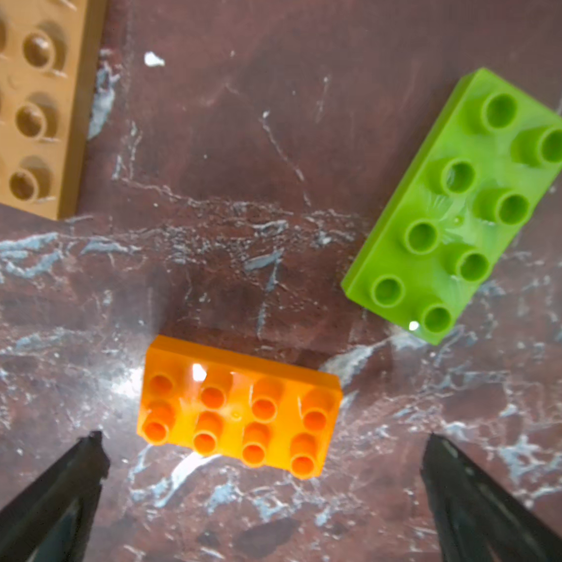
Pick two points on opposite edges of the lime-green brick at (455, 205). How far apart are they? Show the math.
Physical size ≈ 3.3 cm
Edges: (404, 175), (512, 240)
Size in pixels = √((512 − 404)² + (240 − 175)²) = 126 px
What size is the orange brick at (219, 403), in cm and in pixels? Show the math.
Physical size ≈ 5.7 cm
Edges: (143, 386), (332, 430)
Size in pixels = √((332 − 143)² + (430 − 386)²) = 194 px
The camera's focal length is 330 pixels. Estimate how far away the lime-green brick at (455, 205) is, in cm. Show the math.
Distance = focal length × physical size / size in pixels = 330 × 3.3 / 126 = 8.6 cm
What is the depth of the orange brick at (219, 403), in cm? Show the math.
Distance = focal length × physical size / size in pixels = 330 × 5.7 / 194 = 9.7 cm
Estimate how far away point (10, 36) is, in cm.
8.5
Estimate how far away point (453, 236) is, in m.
0.09
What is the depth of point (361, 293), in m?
0.10
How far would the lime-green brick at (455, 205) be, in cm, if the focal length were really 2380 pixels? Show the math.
Distance = focal length × physical size / size in pixels = 2380 × 3.3 / 126 = 62.3 cm
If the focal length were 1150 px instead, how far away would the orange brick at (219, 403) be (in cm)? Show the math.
Distance = focal length × physical size / size in pixels = 1150 × 5.7 / 194 = 33.8 cm
